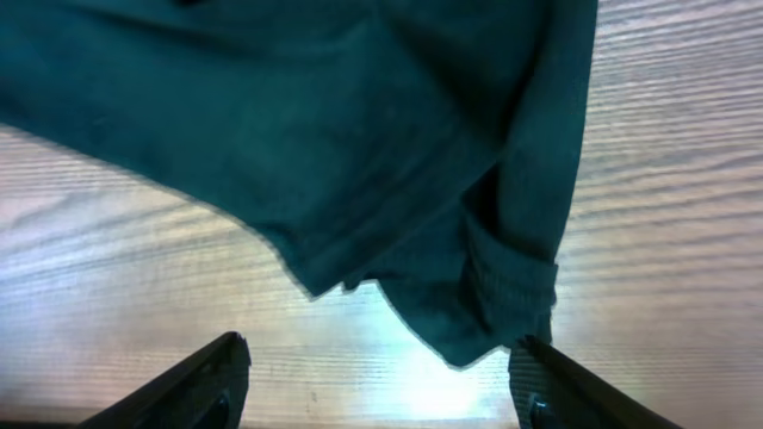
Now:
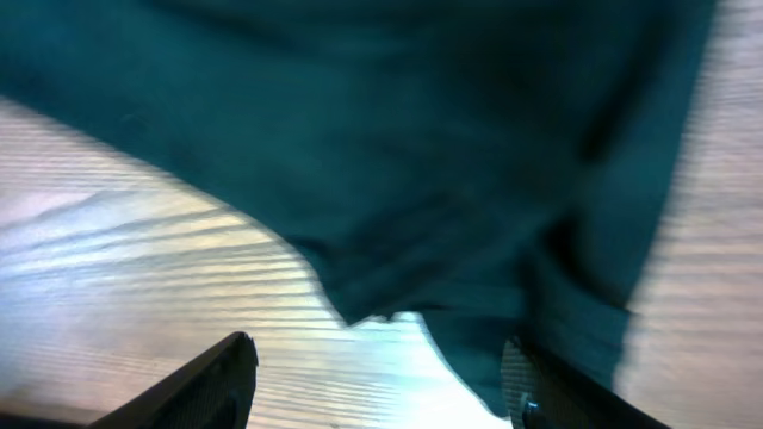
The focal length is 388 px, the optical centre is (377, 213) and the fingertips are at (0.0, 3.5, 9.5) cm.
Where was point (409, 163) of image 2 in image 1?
[352, 148]
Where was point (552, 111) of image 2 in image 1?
[469, 94]
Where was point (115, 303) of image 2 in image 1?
[96, 300]
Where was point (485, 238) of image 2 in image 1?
[424, 209]
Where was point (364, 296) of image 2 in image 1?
[325, 271]
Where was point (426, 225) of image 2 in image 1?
[372, 202]
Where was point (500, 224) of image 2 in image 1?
[434, 196]
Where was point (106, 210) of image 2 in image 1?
[80, 211]
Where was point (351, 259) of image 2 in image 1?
[312, 238]
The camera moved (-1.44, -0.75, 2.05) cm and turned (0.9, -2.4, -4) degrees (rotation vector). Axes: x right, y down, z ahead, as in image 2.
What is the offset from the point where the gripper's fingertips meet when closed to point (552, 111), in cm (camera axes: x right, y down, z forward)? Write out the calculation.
Match in image 1: (469, 94)
Lens distortion: small
With the camera's turn undone = (469, 94) rotated by (-0.9, 2.4, 4) degrees = (494, 107)
Parallax in x = 494 - 552 = -58 px
Pixels from centre = 494 - 377 = 117 px
Depth = (focal length * move right - pixels from centre * move ahead) / parallax = (388 * (-1.44) - 117 * 2.05) / (-58) = (-558.72 - 239.85) / (-58) = -798.57 / (-58) = 13.8 cm
Right of the camera = (x - centre x) * depth / focal length = (552 - 377) * 13.8 / 388 = 6.2 cm
Down from the camera = (y - centre y) * depth / focal length = (111 - 213) * 13.8 / 388 = -3.6 cm
From the fingertips = (right, down, depth) - fingertips = (6.2, -3.6, 13.8) - (0.0, 3.5, 9.5) = (6.2, -7.1, 4.3) cm
Between the fingers? no
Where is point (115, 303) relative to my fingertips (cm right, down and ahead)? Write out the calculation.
Match in image 1: (96, 300)
Lens distortion: small
With the camera's turn undone = (96, 300) rotated by (-0.9, 2.4, 4) degrees = (114, 285)
Parallax in y = 285 - 303 = -18 px
Pixels from centre = 285 - 213 = 72 px
Depth = (focal length * move down - pixels from centre * move ahead) / parallax = (388 * (-0.75) - 72 * 2.05) / (-18) = (-291 - 147.6) / (-18) = -438.6 / (-18) = 24.4 cm
Right of the camera: about -16.7 cm
Down from the camera: about 5.8 cm
From the fingertips = (right, down, depth) - fingertips = (-16.7, 5.8, 24.4) - (0.0, 3.5, 9.5) = (-16.7, 2.3, 14.9) cm
Between the fingers? no
